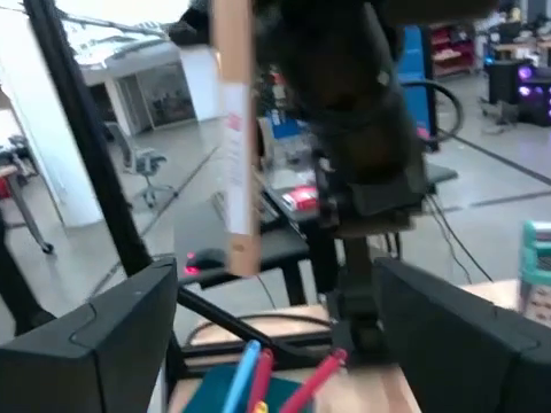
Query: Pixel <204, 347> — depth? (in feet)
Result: 2.4 feet
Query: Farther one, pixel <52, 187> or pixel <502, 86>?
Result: pixel <502, 86>
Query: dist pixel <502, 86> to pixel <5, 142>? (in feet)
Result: 20.4 feet
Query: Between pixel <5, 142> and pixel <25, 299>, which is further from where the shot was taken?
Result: pixel <5, 142>
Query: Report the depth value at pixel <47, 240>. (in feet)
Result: 13.5 feet
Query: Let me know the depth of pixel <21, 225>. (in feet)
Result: 12.8 feet
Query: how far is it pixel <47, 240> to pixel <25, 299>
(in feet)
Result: 13.5 feet
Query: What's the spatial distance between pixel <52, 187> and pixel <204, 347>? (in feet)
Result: 13.3 feet
